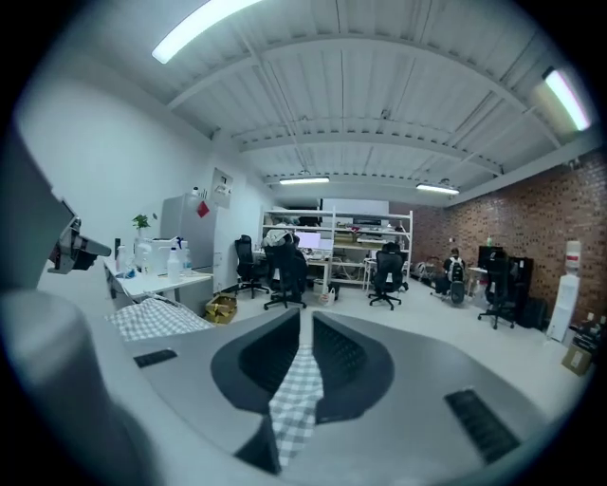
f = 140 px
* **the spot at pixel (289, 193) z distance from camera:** 4.2 m
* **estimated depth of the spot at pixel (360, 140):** 1.9 m
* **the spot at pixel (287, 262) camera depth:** 1.9 m
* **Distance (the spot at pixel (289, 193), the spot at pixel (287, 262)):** 2.9 m
